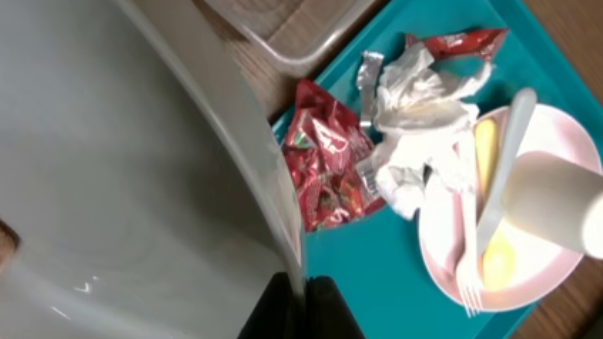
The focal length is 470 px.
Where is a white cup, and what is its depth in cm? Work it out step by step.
Location: (568, 205)
Endpoints: (558, 244), (588, 170)
Size in pixels = sqrt((588 - 558)^2 + (244 - 170)^2) = 80 px
True size ≈ 6.3 cm
Depth = focal length * true size / size in pixels = 470 * 6.3 / 80 = 37.0 cm
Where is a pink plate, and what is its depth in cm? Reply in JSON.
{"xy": [559, 137], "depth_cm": 40.1}
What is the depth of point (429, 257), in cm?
39.0
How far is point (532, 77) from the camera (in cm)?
40.0
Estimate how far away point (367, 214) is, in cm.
37.1
